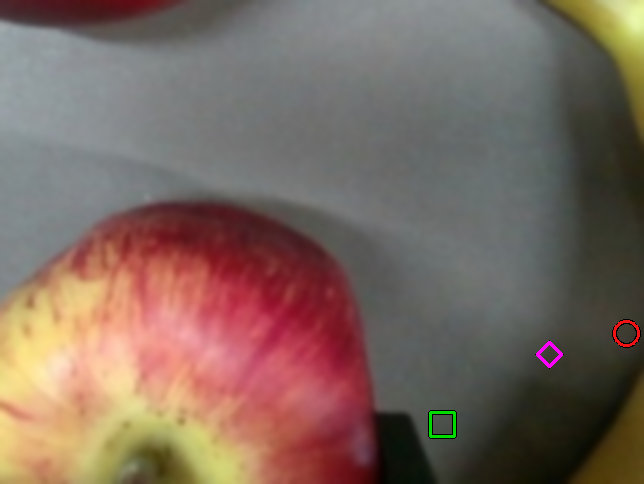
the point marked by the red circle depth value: 20.8 cm
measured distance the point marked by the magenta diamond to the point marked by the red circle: 1.7 cm
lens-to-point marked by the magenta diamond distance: 20.8 cm
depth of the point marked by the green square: 21.0 cm
